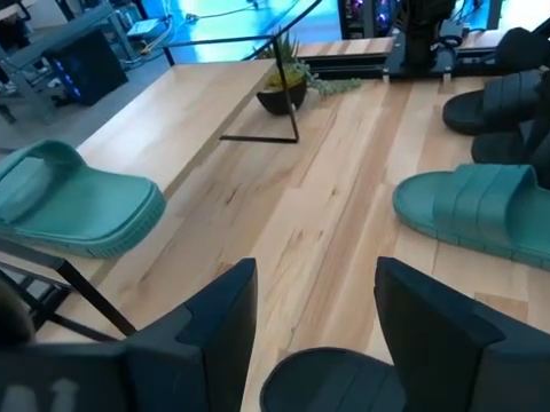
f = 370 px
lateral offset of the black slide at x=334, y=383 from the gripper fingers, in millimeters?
Roughly 30mm to the right.
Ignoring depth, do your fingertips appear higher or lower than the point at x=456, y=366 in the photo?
In the photo, the fingertips appear higher than the point at x=456, y=366.
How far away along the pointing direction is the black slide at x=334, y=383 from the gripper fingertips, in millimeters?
138mm in the pointing direction.
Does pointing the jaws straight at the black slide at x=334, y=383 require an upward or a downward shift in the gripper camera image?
Direction: down.
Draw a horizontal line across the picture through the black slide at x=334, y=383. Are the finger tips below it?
No.
